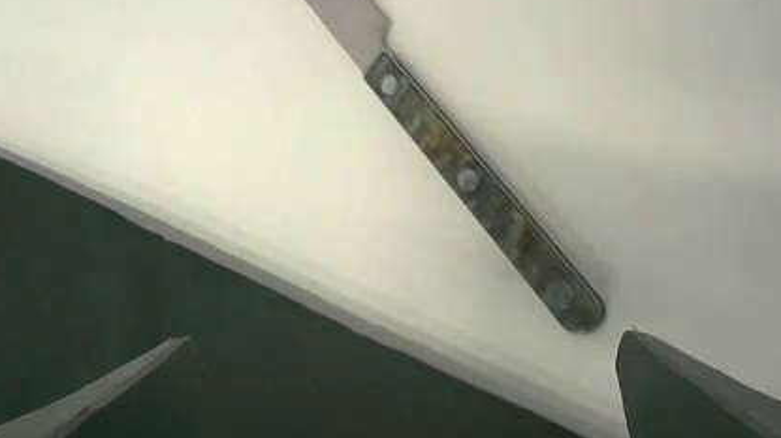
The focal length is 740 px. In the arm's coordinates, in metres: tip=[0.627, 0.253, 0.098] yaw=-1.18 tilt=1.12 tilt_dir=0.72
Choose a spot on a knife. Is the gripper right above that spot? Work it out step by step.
Knife: pixel (356, 21)
Where the gripper would land: (554, 356)
Gap right in the image ≈ -0.068 m
Gap up in the image ≈ 0.119 m
Image right, in the arm's axes = (cos(yaw), sin(yaw)) = (cos(-1.18), sin(-1.18)) = (0.381, -0.925)
Image up, in the arm's axes = (-sin(yaw), cos(yaw)) = (0.925, 0.381)
Move = gap right * image right + gap up * image up = -0.068 * (0.381, -0.925) + 0.119 * (0.925, 0.381) = (0.084, 0.108) m
Goal = tip + move = (0.627, 0.253) + (0.084, 0.108) = (0.711, 0.361) m
Distance to move = sqrt(0.084^2 + 0.108^2) = 0.137 m
Lined up (within 0.02 m)? 0.137 >= 0.02, so no
